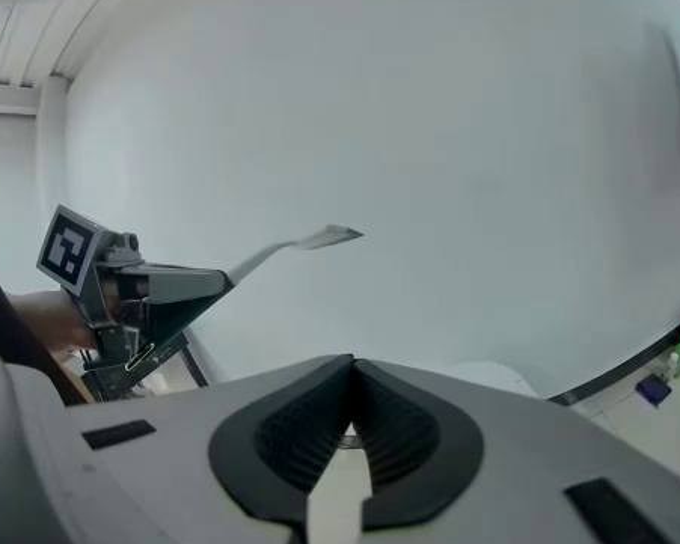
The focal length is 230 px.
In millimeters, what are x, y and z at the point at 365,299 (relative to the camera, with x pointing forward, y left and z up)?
(701, -78, -85)

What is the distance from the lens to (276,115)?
1.901 ft

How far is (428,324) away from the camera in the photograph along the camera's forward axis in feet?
2.247

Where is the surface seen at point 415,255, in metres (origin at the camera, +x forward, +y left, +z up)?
(0.625, -0.215, 0.045)

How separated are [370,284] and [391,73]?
615 mm

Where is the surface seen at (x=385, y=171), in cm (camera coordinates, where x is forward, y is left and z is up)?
(57.0, -12.0, 27.3)

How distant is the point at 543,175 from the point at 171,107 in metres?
1.297

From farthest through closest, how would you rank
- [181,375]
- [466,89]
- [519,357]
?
1. [181,375]
2. [519,357]
3. [466,89]

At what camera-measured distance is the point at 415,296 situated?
66.4 centimetres

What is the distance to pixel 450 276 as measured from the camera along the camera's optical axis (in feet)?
2.041

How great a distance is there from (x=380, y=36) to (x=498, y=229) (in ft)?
2.155

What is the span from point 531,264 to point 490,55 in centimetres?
63.6

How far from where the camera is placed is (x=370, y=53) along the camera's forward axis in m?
0.466

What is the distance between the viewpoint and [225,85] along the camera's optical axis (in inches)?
22.72

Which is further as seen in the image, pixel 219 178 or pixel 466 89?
pixel 219 178

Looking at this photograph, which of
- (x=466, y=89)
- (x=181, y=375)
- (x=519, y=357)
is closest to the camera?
(x=466, y=89)

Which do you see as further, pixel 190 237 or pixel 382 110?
pixel 190 237

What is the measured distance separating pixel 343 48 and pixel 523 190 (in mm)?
665

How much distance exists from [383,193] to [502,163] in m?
0.349

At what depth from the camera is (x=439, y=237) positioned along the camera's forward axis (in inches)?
23.37

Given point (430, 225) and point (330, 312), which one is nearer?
point (430, 225)

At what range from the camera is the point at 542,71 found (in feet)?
1.173

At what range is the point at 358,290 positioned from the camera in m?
0.698
